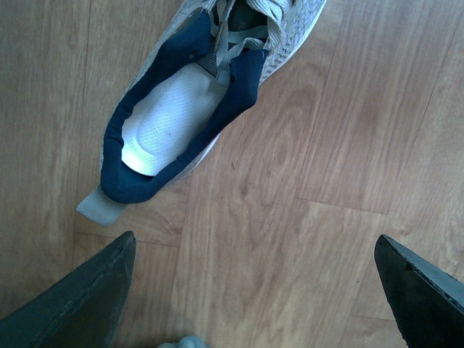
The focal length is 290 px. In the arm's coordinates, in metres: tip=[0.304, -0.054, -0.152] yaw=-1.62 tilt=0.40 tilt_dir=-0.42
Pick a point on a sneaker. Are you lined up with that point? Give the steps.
Sneaker: pixel (220, 47)
Where the gripper would land: (211, 170)
Gap right in the picture ≈ -0.003 m
Gap up in the picture ≈ 0.087 m
Picture right, in the arm's axes = (cos(yaw), sin(yaw)) = (cos(-1.62), sin(-1.62)) = (-0.049, -0.999)
Picture up, in the arm's axes = (-sin(yaw), cos(yaw)) = (0.999, -0.049)
Move = gap right × picture right + gap up × picture up = -0.003 × (-0.049, -0.999) + 0.087 × (0.999, -0.049) = (0.087, -0.001) m
Goal = tip + move = (0.304, -0.054) + (0.087, -0.001) = (0.391, -0.055) m
Length of the move = √(0.087² + (-0.001)²) = 0.087 m
Lined up (within 0.02 m)? 0.087 ≥ 0.02, so no
